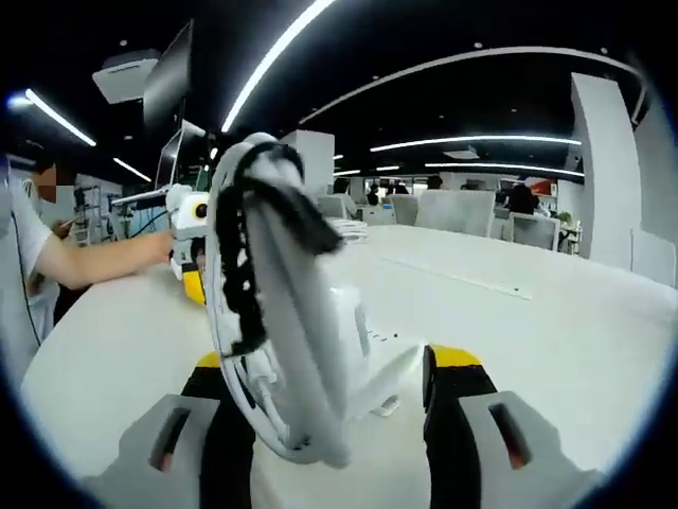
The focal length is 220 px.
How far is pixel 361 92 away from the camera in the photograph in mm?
3107

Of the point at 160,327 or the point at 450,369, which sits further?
the point at 160,327

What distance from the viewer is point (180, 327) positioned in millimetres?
181

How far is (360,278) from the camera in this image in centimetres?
33.7

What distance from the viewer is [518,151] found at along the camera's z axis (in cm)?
332.0

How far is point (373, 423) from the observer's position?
9.8cm

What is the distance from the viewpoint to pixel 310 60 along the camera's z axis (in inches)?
87.18

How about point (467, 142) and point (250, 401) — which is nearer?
point (250, 401)

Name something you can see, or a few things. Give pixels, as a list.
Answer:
- charger (345, 339)

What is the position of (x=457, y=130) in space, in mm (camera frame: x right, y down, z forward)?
(2501, -2576, 3753)

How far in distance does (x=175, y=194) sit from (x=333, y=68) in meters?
3.327

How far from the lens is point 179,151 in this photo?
61.9cm

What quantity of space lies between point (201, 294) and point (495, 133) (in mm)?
5108

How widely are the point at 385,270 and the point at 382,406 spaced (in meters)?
0.278

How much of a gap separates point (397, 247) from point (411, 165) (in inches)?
204.41

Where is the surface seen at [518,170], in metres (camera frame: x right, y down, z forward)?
(4.011, -1.841, 3.548)

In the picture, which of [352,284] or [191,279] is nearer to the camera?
[191,279]

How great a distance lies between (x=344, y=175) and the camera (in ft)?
18.754
